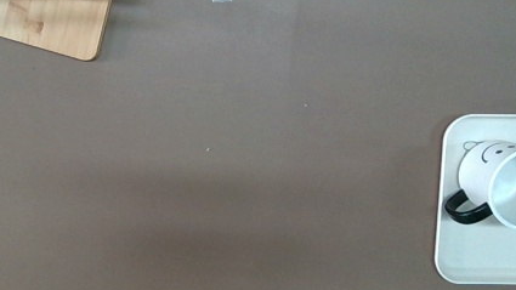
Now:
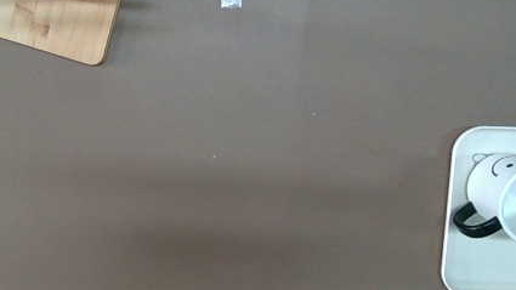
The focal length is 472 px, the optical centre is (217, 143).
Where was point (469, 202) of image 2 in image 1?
[460, 189]
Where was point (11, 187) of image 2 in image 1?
[8, 183]
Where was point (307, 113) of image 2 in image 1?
[299, 104]
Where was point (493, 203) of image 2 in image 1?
[483, 189]
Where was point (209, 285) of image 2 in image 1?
[205, 277]
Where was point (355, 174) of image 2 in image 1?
[347, 163]
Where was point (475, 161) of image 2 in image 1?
[466, 149]
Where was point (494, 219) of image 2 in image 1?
[485, 204]
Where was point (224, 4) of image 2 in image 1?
out of view
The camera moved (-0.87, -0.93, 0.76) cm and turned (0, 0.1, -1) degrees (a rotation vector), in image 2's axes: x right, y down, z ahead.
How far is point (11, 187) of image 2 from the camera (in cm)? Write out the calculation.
Match in image 1: (8, 183)
Lens distortion: small
Without the rotation = (8, 183) rotated by (0, -0.1, 1) degrees = (6, 179)
Shift in y = 179 - 187 = -8 px, too small to triangulate
Depth by eye ≈ 59.6 cm
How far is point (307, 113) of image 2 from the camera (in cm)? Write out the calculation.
Match in image 1: (299, 104)
Lens distortion: small
Without the rotation = (299, 104) rotated by (0, -0.1, 1) degrees = (299, 105)
Shift in x = 299 - 307 = -8 px, too small to triangulate
Depth by eye ≈ 57.4 cm
